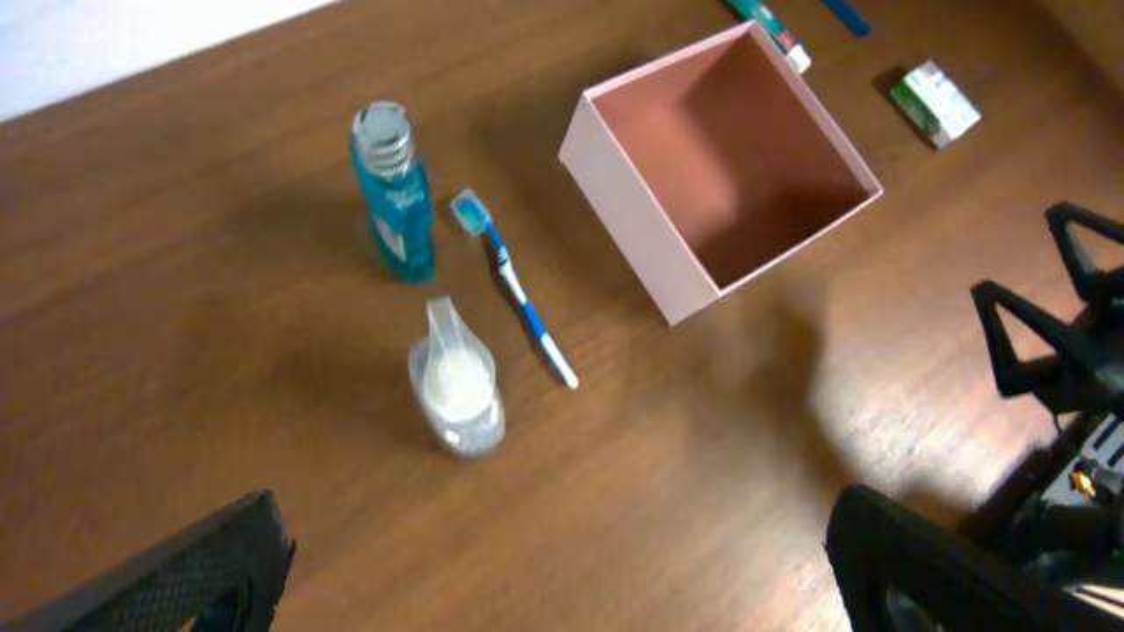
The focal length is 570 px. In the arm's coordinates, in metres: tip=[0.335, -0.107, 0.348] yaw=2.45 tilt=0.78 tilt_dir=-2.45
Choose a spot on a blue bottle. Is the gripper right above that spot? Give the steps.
Blue bottle: at (389, 165)
Going straight down, the gripper lands at: (472, 503)
Error right in the image ~ -0.065 m
Error up in the image ~ 0.184 m
Image right, in the arm's axes = (cos(yaw), sin(yaw)) = (cos(2.45), sin(2.45)) = (-0.770, 0.638)
Image up, in the arm's axes = (-sin(yaw), cos(yaw)) = (-0.638, -0.770)
Move = error right * image right + error up * image up = -0.065 * (-0.770, 0.638) + 0.184 * (-0.638, -0.770) = (-0.067, -0.183) m
Goal = tip + move = (0.335, -0.107) + (-0.067, -0.183) = (0.268, -0.290) m
Distance to move = sqrt((-0.067)**2 + (-0.183)**2) = 0.195 m
Lined up (within 0.02 m)? 0.195 >= 0.02, so no
